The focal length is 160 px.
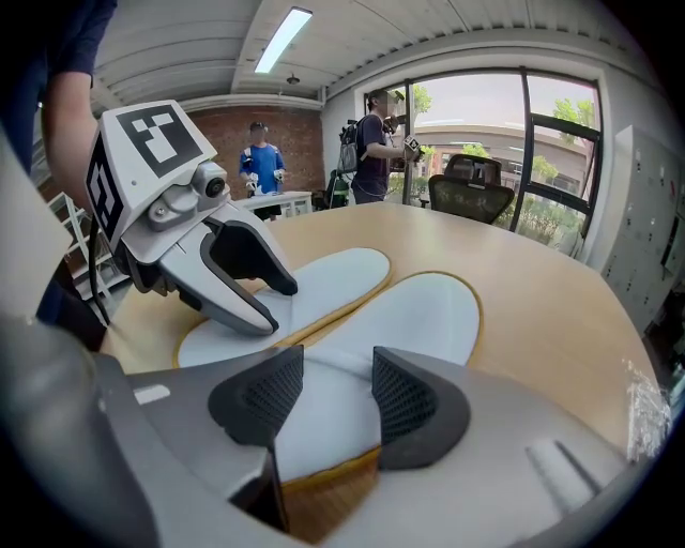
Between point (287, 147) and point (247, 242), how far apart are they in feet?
11.764

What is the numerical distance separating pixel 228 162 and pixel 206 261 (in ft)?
10.974

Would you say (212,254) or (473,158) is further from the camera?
(473,158)

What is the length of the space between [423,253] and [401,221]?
0.229m

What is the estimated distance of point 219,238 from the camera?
0.135 m

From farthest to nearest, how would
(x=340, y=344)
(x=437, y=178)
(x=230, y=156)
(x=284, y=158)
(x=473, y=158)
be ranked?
(x=284, y=158)
(x=230, y=156)
(x=437, y=178)
(x=473, y=158)
(x=340, y=344)

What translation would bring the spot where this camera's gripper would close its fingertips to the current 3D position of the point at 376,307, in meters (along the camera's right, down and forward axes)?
(0.035, -0.019, 0.023)

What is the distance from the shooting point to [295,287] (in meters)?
0.171

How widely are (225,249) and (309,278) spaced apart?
0.334 ft

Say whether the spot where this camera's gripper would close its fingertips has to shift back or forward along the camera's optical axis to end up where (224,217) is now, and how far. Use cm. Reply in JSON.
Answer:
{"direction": "forward", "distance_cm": 2.3}

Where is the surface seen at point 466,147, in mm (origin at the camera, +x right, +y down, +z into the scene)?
(1633, -1580, 1501)

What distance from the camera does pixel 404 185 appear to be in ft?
7.733

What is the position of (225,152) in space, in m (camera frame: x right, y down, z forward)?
(-2.017, -1.977, 2.052)

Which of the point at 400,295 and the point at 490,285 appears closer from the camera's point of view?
the point at 400,295

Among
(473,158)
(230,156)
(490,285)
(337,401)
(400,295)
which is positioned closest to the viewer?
(337,401)

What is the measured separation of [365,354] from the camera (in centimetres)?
10.4

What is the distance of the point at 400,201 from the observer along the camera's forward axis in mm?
2604

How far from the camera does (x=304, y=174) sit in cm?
314.8

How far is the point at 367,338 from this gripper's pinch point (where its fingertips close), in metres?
0.026

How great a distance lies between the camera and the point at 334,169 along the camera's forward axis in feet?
9.519

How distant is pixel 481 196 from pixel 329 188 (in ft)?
8.815

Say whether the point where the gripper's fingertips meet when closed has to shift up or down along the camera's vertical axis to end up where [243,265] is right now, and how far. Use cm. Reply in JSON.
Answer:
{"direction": "up", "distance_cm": 5.4}

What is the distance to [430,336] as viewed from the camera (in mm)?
108

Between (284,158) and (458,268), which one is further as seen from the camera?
(284,158)

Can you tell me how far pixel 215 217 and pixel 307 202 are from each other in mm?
1527

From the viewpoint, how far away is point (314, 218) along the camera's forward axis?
1.680 feet

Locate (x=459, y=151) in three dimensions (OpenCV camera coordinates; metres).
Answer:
(1.583, -1.557, 1.593)
